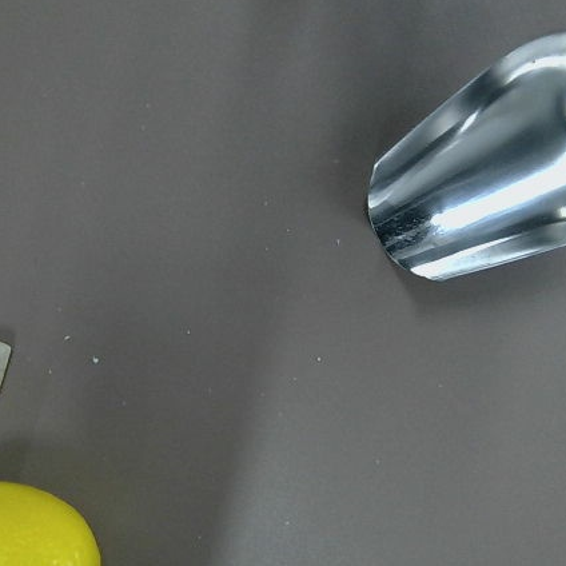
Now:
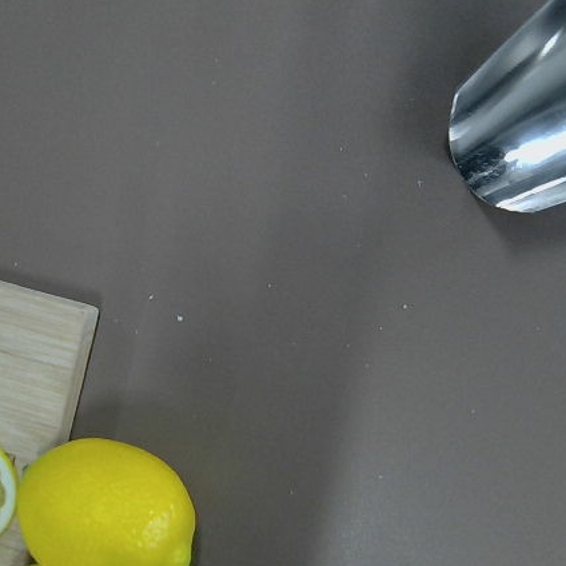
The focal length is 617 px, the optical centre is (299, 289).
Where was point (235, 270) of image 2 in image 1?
[155, 315]
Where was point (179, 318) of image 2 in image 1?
[94, 360]
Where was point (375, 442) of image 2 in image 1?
[284, 489]
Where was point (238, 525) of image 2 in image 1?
out of view
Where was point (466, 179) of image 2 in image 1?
[382, 242]
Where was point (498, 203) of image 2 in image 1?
[411, 268]
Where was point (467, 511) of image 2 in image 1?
[368, 558]
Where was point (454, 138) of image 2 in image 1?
[373, 203]
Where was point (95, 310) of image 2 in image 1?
[7, 348]
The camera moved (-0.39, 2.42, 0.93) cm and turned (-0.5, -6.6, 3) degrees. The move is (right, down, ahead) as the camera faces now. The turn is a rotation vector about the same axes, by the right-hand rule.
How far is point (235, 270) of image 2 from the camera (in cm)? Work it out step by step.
Match in image 1: (155, 315)
Lens distortion: small
Corrected for the turn = (155, 315) rotated by (0.5, 6.6, -3) degrees = (230, 315)
Shift in y = 315 - 270 = 45 px
Pixels from centre = 315 - 289 = 26 px
Depth = (focal length * move down - pixels from centre * move ahead) / shift = (617 * 2.42 - 26 * 0.93) / 45 = (1493.14 - 24.18) / 45 = 1468.96 / 45 = 32.6 cm
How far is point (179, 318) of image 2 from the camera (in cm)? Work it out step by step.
Match in image 1: (94, 360)
Lens distortion: small
Corrected for the turn = (94, 360) rotated by (0.5, 6.6, -3) degrees = (174, 361)
Shift in y = 361 - 318 = 43 px
Pixels from centre = 361 - 289 = 72 px
Depth = (focal length * move down - pixels from centre * move ahead) / shift = (617 * 2.42 - 72 * 0.93) / 43 = (1493.14 - 66.96) / 43 = 1426.18 / 43 = 33.2 cm
